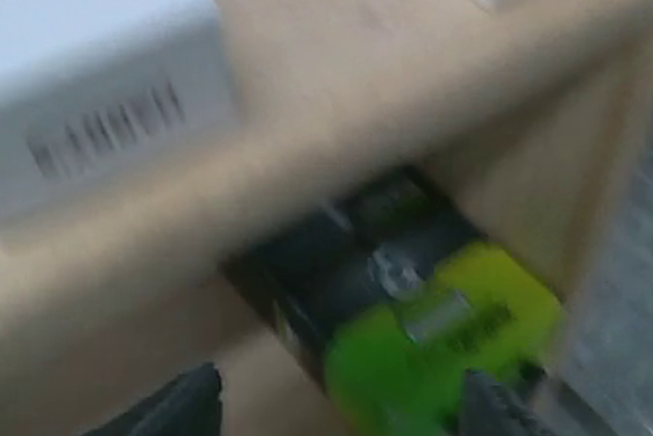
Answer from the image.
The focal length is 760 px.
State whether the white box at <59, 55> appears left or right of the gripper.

Aligning the TCP with the white box at <59, 55> requires a shift to the left.

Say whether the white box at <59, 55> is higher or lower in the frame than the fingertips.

The white box at <59, 55> is higher in the frame.

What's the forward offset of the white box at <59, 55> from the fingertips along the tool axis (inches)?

The forward offset of the white box at <59, 55> from the gripper's fingertips along the gripper's pointing direction is 1.5 inches.

